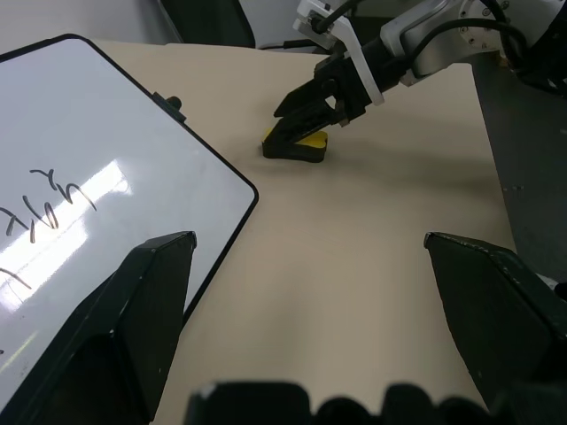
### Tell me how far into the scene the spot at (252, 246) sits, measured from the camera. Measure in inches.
10.7 inches

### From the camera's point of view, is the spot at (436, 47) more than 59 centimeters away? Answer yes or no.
no

